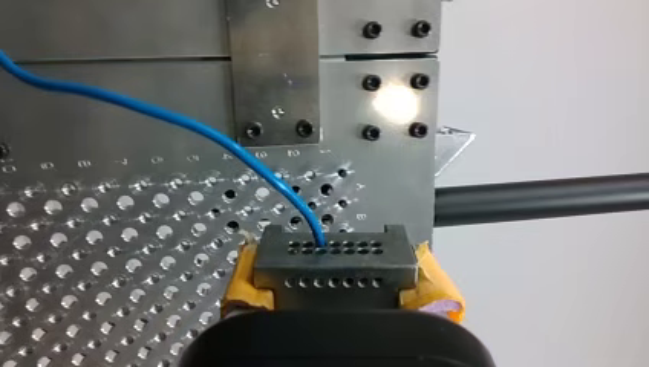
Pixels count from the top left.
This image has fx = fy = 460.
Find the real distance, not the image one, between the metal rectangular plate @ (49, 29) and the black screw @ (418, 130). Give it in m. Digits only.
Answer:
0.215
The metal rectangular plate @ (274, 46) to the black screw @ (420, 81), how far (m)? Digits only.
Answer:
0.090
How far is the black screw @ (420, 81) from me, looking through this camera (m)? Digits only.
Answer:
0.281
